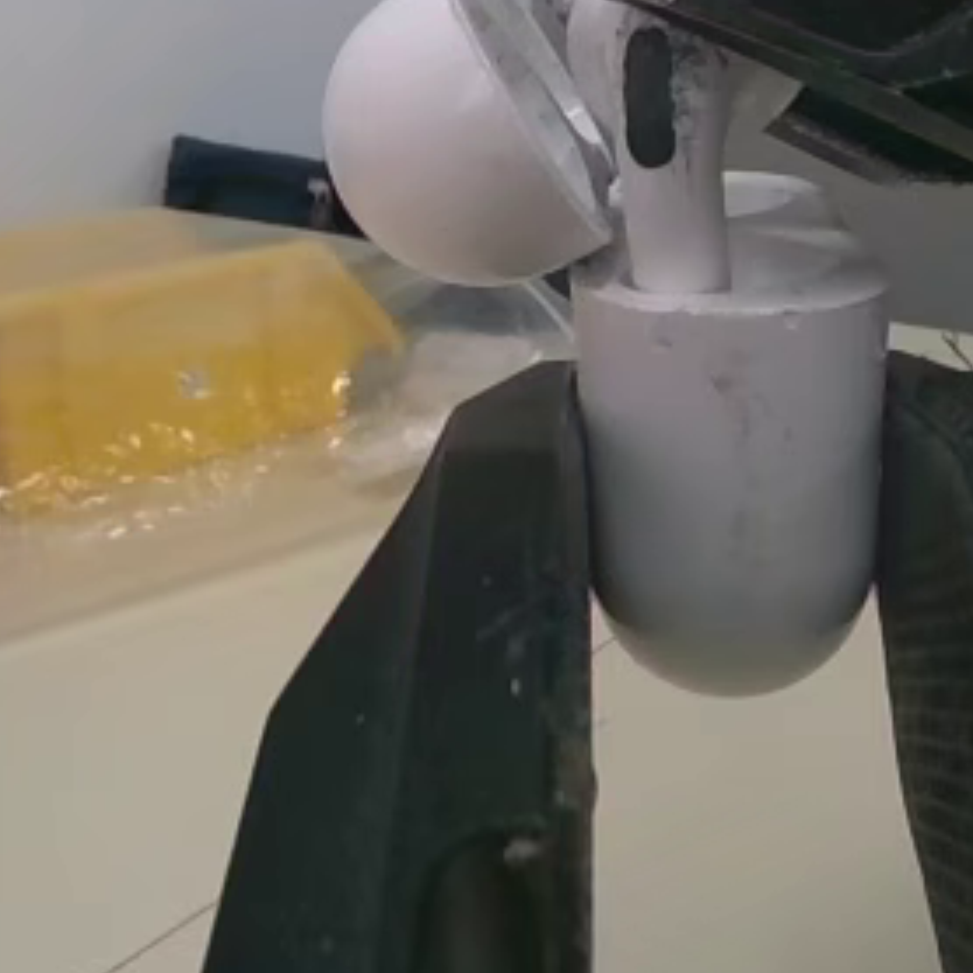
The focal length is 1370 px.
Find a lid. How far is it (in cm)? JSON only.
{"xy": [449, 124], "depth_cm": 8.0}
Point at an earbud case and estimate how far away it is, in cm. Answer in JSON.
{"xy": [726, 481], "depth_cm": 8.1}
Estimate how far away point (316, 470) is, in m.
0.48
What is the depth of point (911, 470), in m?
0.08
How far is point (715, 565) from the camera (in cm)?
8.3
